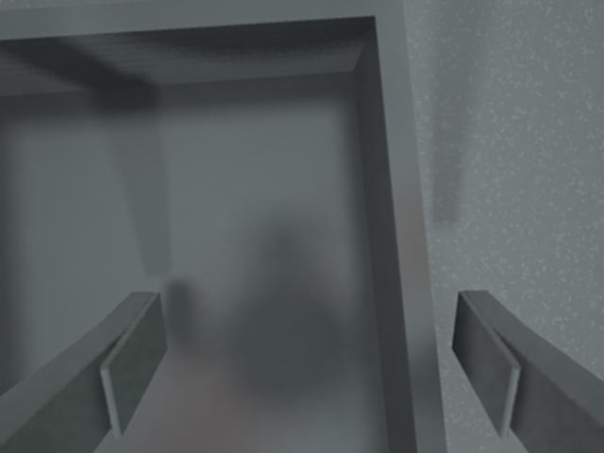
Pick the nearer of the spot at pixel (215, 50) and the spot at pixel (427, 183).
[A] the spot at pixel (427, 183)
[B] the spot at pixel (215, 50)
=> B
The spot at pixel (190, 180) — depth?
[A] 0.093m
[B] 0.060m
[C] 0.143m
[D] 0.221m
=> C
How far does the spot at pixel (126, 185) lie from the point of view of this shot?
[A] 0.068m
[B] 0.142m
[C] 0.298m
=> B
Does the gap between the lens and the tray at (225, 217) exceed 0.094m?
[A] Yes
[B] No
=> A
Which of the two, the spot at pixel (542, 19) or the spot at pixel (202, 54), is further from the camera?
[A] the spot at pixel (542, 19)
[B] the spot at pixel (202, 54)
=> A
